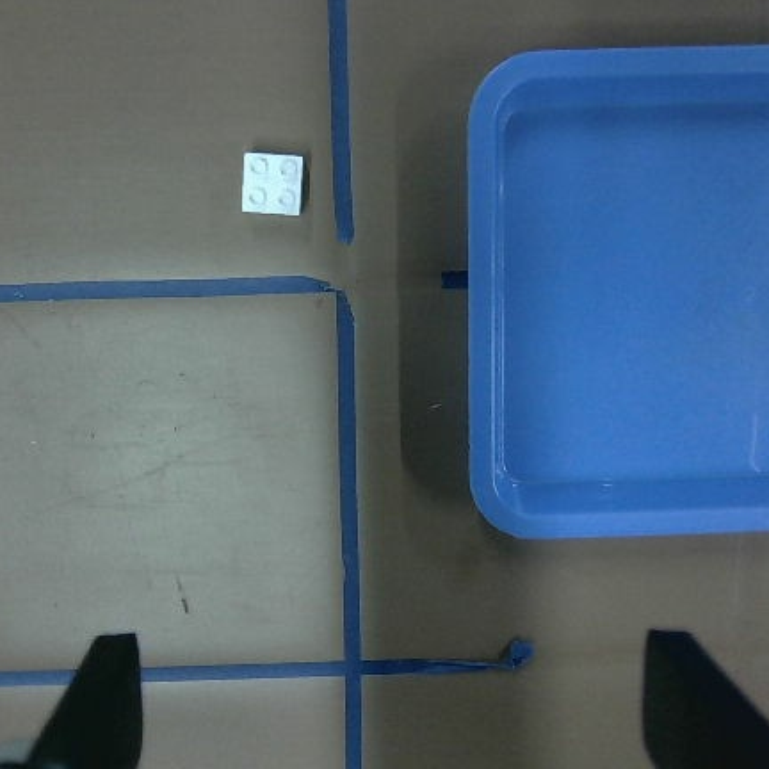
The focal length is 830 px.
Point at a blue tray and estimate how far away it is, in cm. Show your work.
Location: (686, 207)
Edges: (683, 48), (683, 531)
Size in pixels = 531 − 48 = 483 px
Real size ≈ 26.3 cm
Distance = focal length × real size / size in pixels = 830 × 26.3 / 483 = 45.2 cm
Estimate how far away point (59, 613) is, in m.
0.509
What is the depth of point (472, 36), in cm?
45.7
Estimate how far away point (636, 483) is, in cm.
49.3
